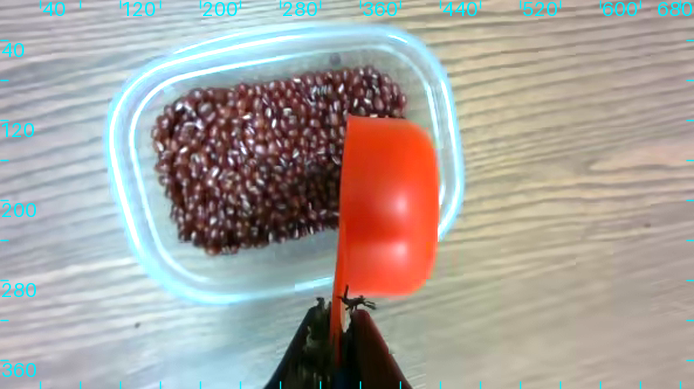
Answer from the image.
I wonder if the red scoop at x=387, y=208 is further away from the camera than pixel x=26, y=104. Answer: no
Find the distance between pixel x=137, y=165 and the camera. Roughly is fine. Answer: That's 166 millimetres.
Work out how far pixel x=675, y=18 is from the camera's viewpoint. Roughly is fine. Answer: That's 283 millimetres.
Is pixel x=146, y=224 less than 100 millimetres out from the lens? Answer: no
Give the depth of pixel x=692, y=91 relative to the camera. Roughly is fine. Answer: 294 millimetres.
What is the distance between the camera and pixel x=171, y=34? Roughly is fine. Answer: Approximately 222 millimetres.
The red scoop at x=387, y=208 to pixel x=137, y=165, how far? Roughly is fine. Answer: Just about 120 millimetres.
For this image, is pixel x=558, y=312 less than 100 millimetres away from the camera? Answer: no
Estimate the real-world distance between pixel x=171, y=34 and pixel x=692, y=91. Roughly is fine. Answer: The distance is about 382 millimetres.
